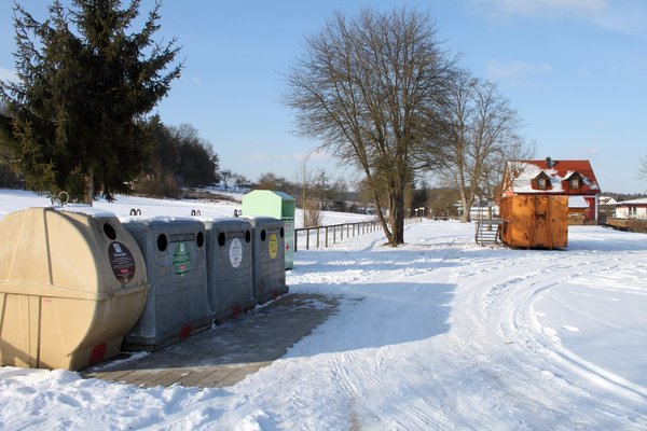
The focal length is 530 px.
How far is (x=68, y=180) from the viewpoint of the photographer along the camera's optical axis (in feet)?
36.8

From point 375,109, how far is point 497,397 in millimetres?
17703

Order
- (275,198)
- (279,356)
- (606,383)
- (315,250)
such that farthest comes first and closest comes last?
(315,250) > (275,198) > (279,356) > (606,383)

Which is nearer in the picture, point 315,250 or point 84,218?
point 84,218

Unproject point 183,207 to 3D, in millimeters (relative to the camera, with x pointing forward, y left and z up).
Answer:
(58938, 15602, 904)

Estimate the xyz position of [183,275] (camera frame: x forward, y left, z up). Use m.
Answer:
(6.55, 1.74, -0.74)

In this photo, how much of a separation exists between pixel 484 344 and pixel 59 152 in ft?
30.1

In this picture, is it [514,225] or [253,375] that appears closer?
[253,375]

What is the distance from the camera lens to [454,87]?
2198 cm

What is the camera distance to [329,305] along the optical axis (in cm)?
901

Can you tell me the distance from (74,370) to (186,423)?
77.1 inches

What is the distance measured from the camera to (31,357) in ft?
17.1

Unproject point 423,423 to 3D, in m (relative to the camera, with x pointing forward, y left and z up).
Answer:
(4.04, -0.76, -1.60)

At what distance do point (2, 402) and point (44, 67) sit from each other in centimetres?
901

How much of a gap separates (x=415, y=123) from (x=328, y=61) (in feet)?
14.5

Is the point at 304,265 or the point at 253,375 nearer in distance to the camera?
the point at 253,375

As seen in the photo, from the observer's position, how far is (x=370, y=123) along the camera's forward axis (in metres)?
22.0

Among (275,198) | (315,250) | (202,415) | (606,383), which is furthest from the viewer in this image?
(315,250)

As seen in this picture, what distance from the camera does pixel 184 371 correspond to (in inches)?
207

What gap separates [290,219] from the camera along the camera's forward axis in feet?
46.3

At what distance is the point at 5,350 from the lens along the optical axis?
5324mm

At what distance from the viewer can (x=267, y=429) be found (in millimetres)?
3814

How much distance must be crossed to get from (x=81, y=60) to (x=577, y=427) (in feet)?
36.3
